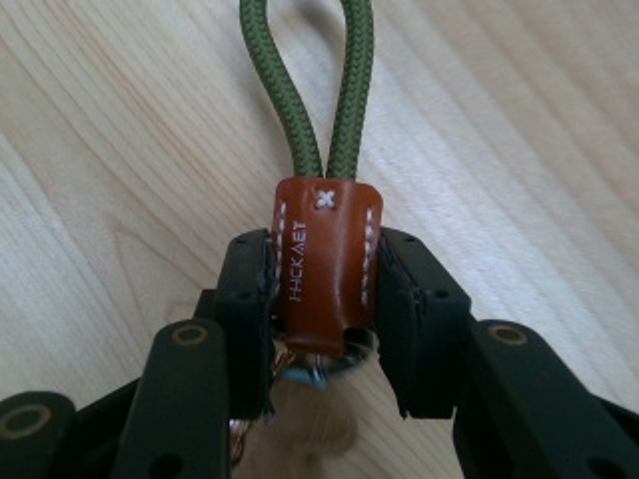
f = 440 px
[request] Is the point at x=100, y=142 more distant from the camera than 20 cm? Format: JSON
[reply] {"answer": false}
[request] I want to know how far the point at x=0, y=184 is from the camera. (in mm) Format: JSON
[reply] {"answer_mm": 125}
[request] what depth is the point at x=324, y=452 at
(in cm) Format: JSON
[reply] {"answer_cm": 12.8}
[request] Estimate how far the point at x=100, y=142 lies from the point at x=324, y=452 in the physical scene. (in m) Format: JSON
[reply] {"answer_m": 0.114}
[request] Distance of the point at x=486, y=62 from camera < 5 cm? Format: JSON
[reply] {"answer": false}
